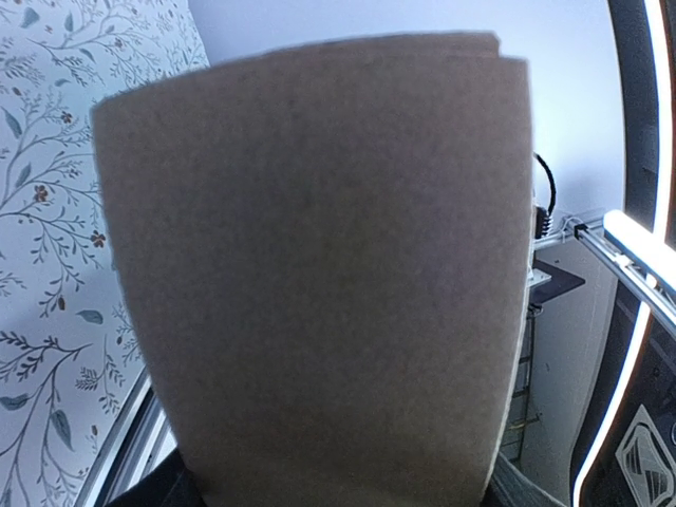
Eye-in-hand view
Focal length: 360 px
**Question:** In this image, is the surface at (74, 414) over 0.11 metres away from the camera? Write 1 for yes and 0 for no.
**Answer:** 1

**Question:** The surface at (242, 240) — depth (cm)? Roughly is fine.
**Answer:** Approx. 5 centimetres

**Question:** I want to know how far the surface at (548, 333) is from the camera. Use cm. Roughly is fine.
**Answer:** Approx. 357 centimetres

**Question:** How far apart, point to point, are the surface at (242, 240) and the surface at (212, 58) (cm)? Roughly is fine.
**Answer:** Approx. 78 centimetres

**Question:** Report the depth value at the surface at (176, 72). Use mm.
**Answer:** Approx. 494 millimetres

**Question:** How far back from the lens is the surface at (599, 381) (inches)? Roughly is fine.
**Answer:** Approx. 109 inches

